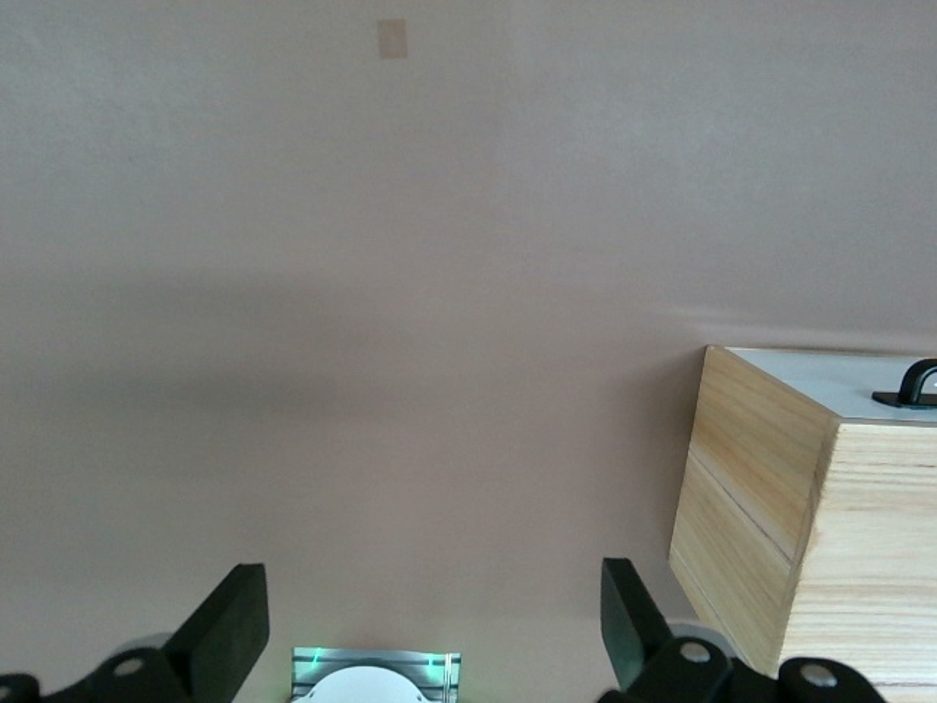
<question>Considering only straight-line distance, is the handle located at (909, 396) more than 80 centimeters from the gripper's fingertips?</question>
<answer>no</answer>
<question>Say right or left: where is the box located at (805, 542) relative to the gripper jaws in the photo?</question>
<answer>right</answer>
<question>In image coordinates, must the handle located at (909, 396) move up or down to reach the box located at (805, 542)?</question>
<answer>down</answer>
